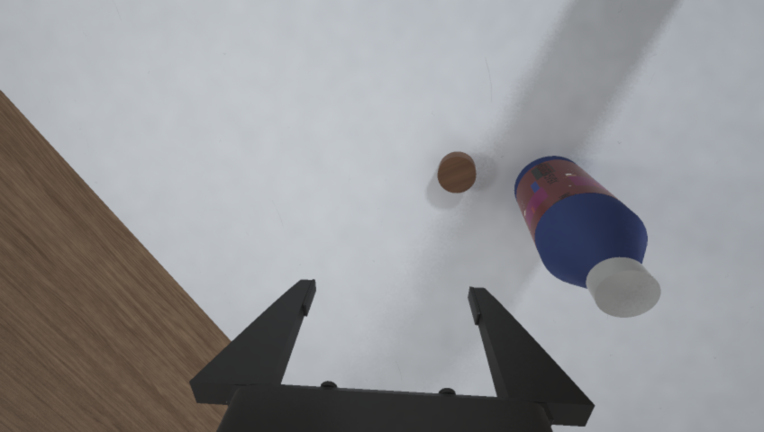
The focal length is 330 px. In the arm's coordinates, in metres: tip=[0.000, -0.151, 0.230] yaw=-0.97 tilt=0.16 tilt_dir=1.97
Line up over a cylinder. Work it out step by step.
Cylinder: pixel (457, 172)
Spot straight below the gripper: (428, 168)
Error right in the image ≈ 0.029 m
Error up in the image ≈ 0.004 m
Image right, in the arm's axes = (cos(yaw), sin(yaw)) = (cos(-0.97), sin(-0.97)) = (0.565, -0.825)
Image up, in the arm's axes = (-sin(yaw), cos(yaw)) = (0.825, 0.565)
Move = error right × image right + error up × image up = 0.029 × (0.565, -0.825) + 0.004 × (0.825, 0.565) = (0.020, -0.022) m
Goal = tip + move = (0.000, -0.151) + (0.020, -0.022) = (0.020, -0.173) m
Distance to move = √(0.020² + (-0.022)²) = 0.030 m
Lined up before moving (within 0.02 m)? 0.030 ≥ 0.02, so no
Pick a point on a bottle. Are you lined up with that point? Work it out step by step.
Bottle: pixel (586, 236)
Spot straight below the gripper: (428, 168)
Error right in the image ≈ 0.105 m
Error up in the image ≈ 0.007 m (measured in the arm's xy plane; from this camera angle, the point appears below the landing spot)
Image right, in the arm's axes = (cos(yaw), sin(yaw)) = (cos(-0.97), sin(-0.97)) = (0.565, -0.825)
Image up, in the arm's axes = (-sin(yaw), cos(yaw)) = (0.825, 0.565)
Move = error right × image right + error up × image up = 0.105 × (0.565, -0.825) + 0.007 × (0.825, 0.565) = (0.065, -0.083) m
Goal = tip + move = (0.000, -0.151) + (0.065, -0.083) = (0.065, -0.234) m
Distance to move = √(0.065² + (-0.083)²) = 0.105 m
Lined up (within 0.02 m)? 0.105 ≥ 0.02, so no
